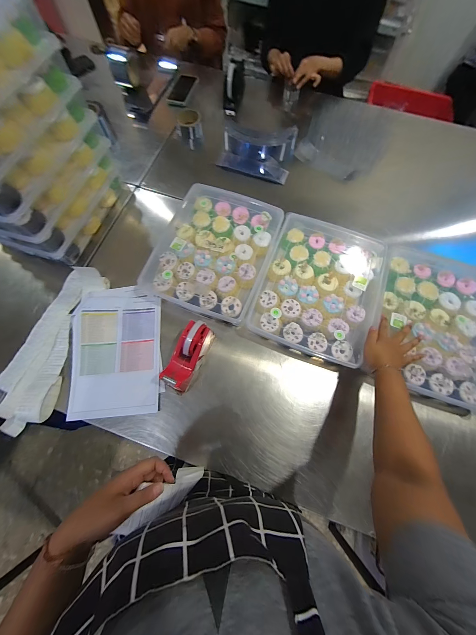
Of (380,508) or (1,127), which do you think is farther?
(1,127)

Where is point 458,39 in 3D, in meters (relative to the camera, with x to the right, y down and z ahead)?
(1.265, -1.595, 1.331)

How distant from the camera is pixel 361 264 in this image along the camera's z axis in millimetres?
614

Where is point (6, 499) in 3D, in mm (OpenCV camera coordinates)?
(-1064, 839, 1069)

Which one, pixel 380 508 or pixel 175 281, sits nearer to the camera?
pixel 380 508

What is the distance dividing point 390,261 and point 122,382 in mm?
751

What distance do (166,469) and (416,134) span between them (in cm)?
123.7

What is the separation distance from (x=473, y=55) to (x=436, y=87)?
0.231 metres

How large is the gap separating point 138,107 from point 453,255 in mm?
1313

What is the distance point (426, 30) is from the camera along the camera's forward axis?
4.618 ft

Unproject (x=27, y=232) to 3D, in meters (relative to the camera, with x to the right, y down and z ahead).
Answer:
(-0.486, -0.195, 0.536)

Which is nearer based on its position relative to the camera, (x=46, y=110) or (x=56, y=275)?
(x=46, y=110)

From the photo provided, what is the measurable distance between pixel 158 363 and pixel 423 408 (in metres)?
0.663

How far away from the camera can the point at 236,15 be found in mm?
1394

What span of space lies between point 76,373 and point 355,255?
30.60 inches

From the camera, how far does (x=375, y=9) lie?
2.843ft

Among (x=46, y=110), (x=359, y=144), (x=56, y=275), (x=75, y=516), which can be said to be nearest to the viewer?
(x=75, y=516)

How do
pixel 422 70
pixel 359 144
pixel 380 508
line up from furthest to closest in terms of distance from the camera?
pixel 422 70 → pixel 359 144 → pixel 380 508

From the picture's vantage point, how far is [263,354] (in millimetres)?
597

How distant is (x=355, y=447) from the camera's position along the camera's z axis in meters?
0.524

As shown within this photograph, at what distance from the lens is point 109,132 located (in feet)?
2.791

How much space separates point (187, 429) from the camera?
54.2 cm

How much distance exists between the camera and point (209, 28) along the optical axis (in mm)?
1022
